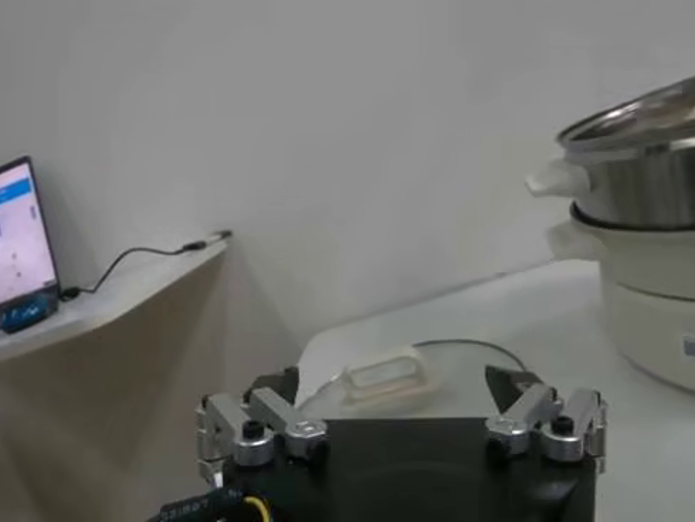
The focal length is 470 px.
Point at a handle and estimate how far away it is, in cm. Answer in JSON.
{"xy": [560, 180], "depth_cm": 38.1}
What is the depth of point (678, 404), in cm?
36.6
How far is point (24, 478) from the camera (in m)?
1.002
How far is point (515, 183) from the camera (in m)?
0.717
